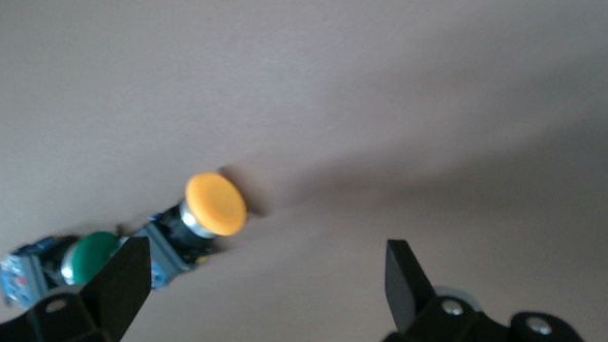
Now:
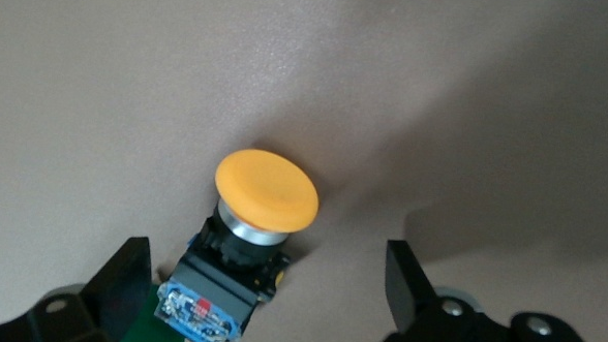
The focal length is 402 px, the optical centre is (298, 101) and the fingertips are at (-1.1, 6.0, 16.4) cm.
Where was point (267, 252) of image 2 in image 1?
[200, 242]
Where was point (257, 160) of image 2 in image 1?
[215, 184]
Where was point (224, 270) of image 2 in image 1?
[170, 242]
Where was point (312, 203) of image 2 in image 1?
[240, 220]
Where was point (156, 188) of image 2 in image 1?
[140, 172]
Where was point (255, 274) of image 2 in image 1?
[189, 252]
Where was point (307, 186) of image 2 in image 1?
[240, 208]
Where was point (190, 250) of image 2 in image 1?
[152, 223]
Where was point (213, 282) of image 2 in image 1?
[160, 248]
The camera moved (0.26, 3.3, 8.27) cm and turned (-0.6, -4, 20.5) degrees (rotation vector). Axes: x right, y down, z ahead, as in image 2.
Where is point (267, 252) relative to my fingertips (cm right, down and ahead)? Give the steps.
In image 1: (200, 242)
Lens distortion: small, but there's too little parallax to triangulate reliably
Estimated depth ≈ 14.4 cm
Right of the camera = (x - centre x) × depth / focal length = (267 - 298) × 14.4 / 402 = -1.1 cm
Down from the camera = (y - centre y) × depth / focal length = (252 - 101) × 14.4 / 402 = 5.4 cm
Offset = (right, down, depth) - fingertips = (-1.1, 5.4, 14.4) - (-1.1, 6.0, 16.4) = (0.0, -0.6, -2.0) cm
Between the fingers? yes
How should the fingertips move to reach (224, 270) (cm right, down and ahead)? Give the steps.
In image 1: (170, 242)
Lens distortion: small
Without the rotation = (170, 242) rotated by (0.6, 4, -20.5) degrees = (255, 266)
Parallax in x = 255 - 224 = 31 px
Pixels from centre = 255 - 298 = -43 px
Depth = (focal length × move right - pixels from centre × move ahead) / parallax = (402 × 0.26 - (-43) × 8.27) / 31 = (104.52 - (-355.61)) / 31 = 460.13 / 31 = 14.8 cm
Right of the camera = (x - centre x) × depth / focal length = (224 - 298) × 14.8 / 402 = -2.7 cm
Down from the camera = (y - centre y) × depth / focal length = (270 - 101) × 14.8 / 402 = 6.2 cm
Offset = (right, down, depth) - fingertips = (-2.7, 6.2, 14.8) - (-1.1, 6.0, 16.4) = (-1.6, 0.2, -1.6) cm
Between the fingers? yes
